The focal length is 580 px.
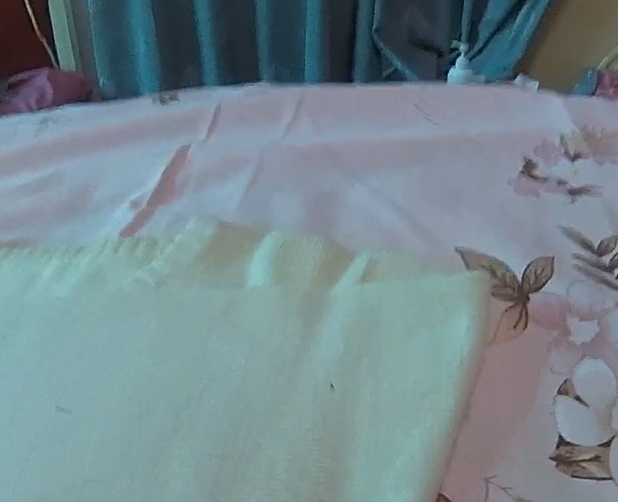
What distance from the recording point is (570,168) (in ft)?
1.124

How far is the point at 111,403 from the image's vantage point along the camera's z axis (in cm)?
20.7

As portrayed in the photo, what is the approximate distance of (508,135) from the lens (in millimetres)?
375

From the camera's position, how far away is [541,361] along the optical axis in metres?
0.218

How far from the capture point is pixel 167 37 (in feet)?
4.885

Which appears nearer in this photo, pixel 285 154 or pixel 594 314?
pixel 594 314

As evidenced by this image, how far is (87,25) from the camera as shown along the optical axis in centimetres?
154.4

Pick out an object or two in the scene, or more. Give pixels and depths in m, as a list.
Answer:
- sweater (148, 389): 0.212 m

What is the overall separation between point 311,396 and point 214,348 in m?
0.047

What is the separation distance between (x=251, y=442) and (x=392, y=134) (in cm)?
24.6

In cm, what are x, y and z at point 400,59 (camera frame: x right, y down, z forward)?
(21.6, -49.1, 141.2)

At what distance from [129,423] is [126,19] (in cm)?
154.8

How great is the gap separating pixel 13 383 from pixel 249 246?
0.413ft

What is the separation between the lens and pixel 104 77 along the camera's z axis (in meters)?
1.597

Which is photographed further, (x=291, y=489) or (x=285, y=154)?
(x=285, y=154)

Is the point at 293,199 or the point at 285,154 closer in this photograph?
the point at 293,199

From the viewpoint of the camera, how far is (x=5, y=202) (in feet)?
1.180

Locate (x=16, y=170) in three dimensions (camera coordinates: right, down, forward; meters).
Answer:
(-0.217, -0.069, 0.396)
